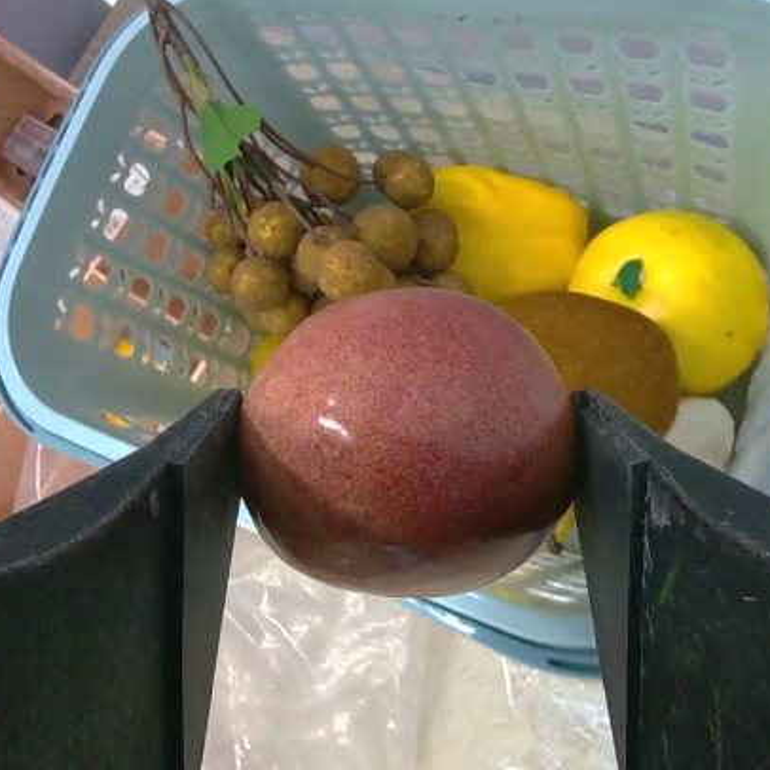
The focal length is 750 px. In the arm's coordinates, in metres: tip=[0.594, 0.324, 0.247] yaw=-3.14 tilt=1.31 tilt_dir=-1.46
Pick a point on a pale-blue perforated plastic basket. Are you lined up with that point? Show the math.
Pale-blue perforated plastic basket: pixel (736, 95)
Spot straight below the gripper: (408, 404)
Gap right in the image ≈ 0.079 m
Gap up in the image ≈ 0.119 m
Image right, in the arm's axes = (cos(yaw), sin(yaw)) = (cos(-3.14), sin(-3.14)) = (-1.000, -0.002)
Image up, in the arm's axes = (-sin(yaw), cos(yaw)) = (0.002, -1.000)
Move = gap right × image right + gap up × image up = 0.079 × (-1.000, -0.002) + 0.119 × (0.002, -1.000) = (-0.079, -0.119) m
Goal = tip + move = (0.594, 0.324) + (-0.079, -0.119) = (0.515, 0.205) m
Distance to move = √((-0.079)² + (-0.119)²) = 0.143 m
Lined up (within 0.02 m)? 0.143 ≥ 0.02, so no
